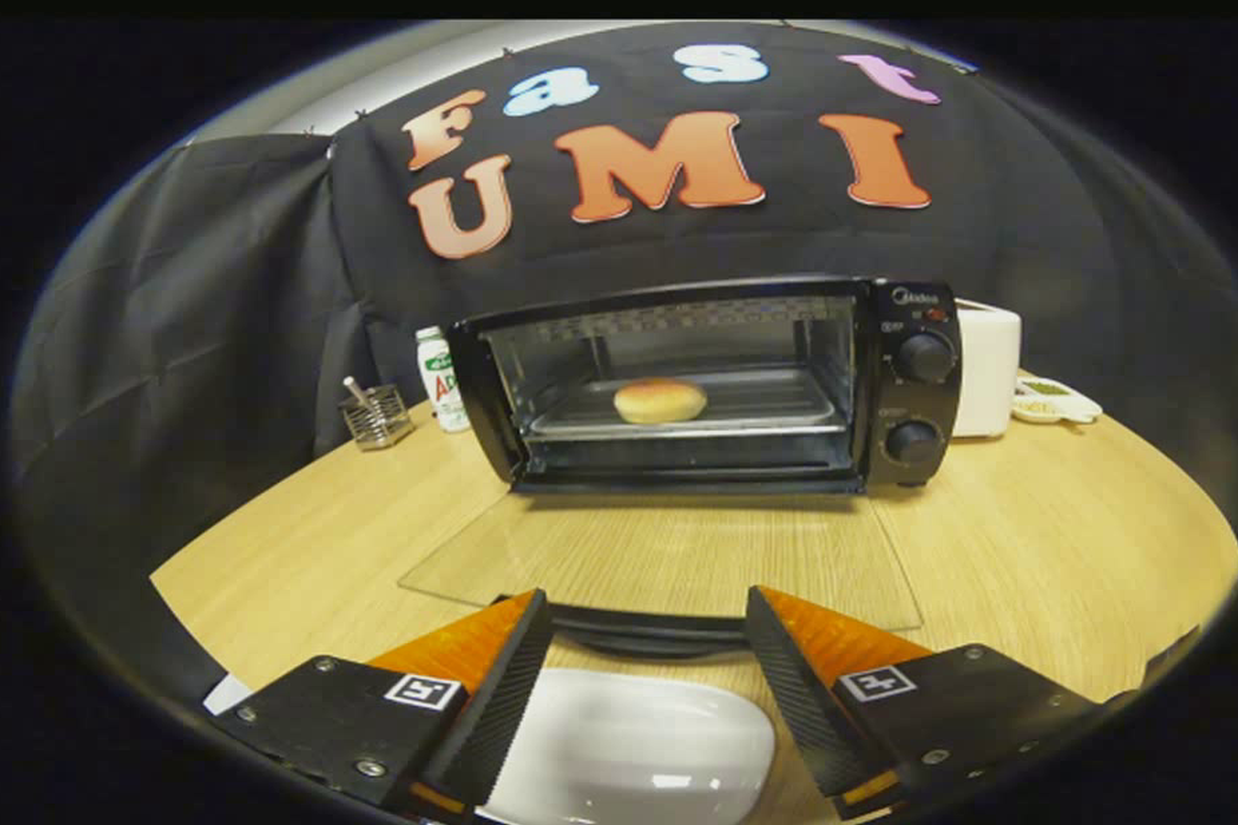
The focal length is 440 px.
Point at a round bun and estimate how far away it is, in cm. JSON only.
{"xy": [659, 400], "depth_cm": 32.7}
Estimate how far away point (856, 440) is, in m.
0.282
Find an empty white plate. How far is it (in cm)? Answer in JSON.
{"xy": [633, 750], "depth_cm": 15.1}
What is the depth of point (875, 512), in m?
0.291
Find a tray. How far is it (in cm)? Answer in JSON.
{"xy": [768, 409], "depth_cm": 32.3}
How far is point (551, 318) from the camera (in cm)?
29.7
